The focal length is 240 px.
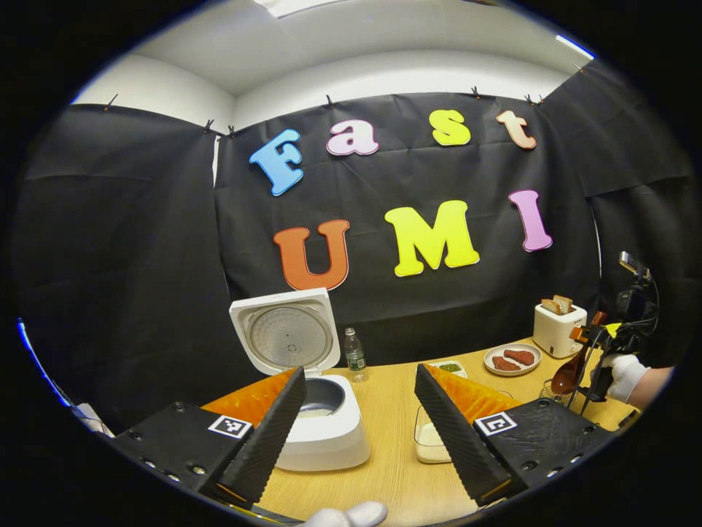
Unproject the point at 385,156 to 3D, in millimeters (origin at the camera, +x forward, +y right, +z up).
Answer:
(842, 130, 490)

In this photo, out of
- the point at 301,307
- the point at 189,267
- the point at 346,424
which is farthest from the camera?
the point at 189,267

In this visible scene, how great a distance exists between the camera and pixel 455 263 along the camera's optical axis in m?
0.815

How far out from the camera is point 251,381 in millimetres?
840

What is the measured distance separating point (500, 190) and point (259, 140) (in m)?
1.101

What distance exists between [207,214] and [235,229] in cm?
14.8

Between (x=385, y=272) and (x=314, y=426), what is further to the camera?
(x=385, y=272)

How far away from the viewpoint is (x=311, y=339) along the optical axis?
0.507 meters

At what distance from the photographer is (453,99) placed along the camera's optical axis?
77.3 centimetres

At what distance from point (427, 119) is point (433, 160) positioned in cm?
25.1

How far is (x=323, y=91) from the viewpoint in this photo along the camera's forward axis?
0.928 meters

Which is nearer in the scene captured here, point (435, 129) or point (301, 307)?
point (301, 307)

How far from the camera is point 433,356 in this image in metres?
0.824

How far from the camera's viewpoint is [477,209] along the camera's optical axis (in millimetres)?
793

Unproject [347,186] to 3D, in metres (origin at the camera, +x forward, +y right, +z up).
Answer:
(0.865, -0.016, 0.341)

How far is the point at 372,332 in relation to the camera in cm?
84.0

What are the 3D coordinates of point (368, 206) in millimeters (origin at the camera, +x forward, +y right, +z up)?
(854, 66, 246)

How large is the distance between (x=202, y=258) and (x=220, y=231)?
0.174 meters

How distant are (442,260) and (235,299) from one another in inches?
33.86

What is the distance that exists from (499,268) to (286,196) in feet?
3.010

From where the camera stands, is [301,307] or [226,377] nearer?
[301,307]

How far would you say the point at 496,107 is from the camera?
724mm

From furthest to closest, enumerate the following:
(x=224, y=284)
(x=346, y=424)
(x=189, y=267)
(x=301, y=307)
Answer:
1. (x=224, y=284)
2. (x=189, y=267)
3. (x=301, y=307)
4. (x=346, y=424)
